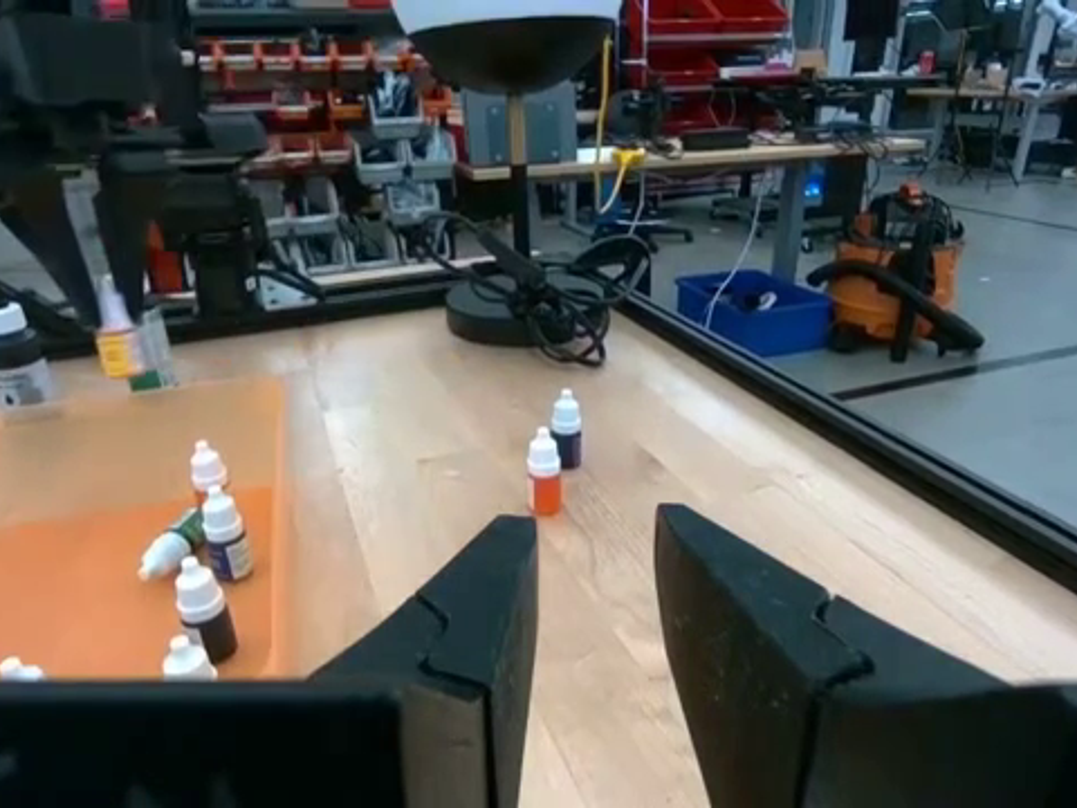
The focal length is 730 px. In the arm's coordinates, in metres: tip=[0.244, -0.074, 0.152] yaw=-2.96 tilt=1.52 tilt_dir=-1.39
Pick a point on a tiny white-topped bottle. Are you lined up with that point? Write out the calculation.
Tiny white-topped bottle: at (205, 463)
Where the gripper would land, going straight down: below the picture
Error right in the picture ≈ -0.177 m
Error up in the picture ≈ 0.230 m
Picture right, in the arm's axes = (cos(yaw), sin(yaw)) = (cos(-2.96), sin(-2.96)) = (-0.984, -0.181)
Picture up, in the arm's axes = (-sin(yaw), cos(yaw)) = (0.181, -0.984)
Move = error right · picture right + error up · picture up = -0.177 · (-0.984, -0.181) + 0.230 · (0.181, -0.984) = (0.216, -0.194) m
Target = tip + move = (0.244, -0.074) + (0.216, -0.194) = (0.460, -0.268) m
Distance to move = √(0.216² + (-0.194)²) = 0.290 m
Lined up (within 0.02 m)? 0.290 ≥ 0.02, so no
